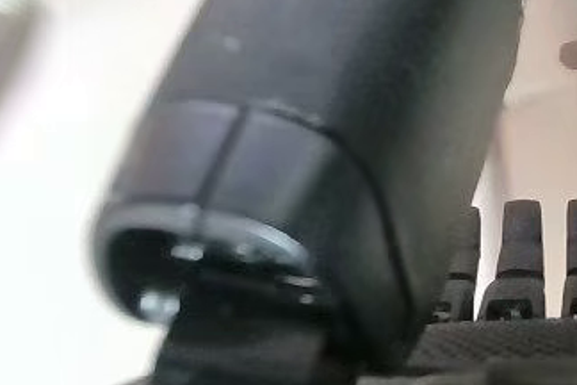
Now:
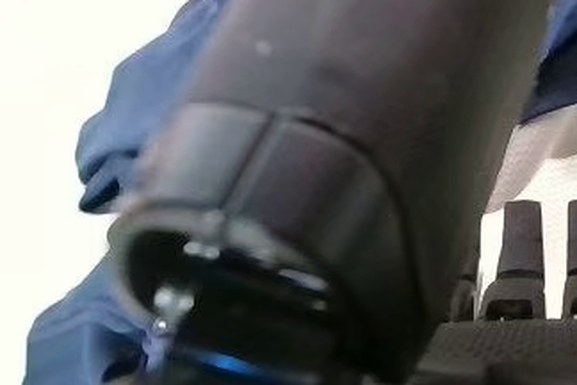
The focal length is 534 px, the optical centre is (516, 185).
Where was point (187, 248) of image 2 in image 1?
on the gripper
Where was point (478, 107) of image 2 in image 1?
on the gripper
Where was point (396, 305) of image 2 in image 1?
on the gripper
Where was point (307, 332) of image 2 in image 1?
on the gripper
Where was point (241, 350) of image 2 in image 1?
on the gripper
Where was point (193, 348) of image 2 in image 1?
on the gripper
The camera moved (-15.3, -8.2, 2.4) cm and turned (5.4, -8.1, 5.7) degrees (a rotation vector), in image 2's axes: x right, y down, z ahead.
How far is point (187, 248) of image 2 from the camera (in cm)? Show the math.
Match in image 1: it moves with the camera, so can't triangulate
Depth by eye ≈ 5.2 cm
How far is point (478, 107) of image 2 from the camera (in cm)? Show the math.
Match in image 1: it moves with the camera, so can't triangulate
Depth by eye ≈ 6.7 cm
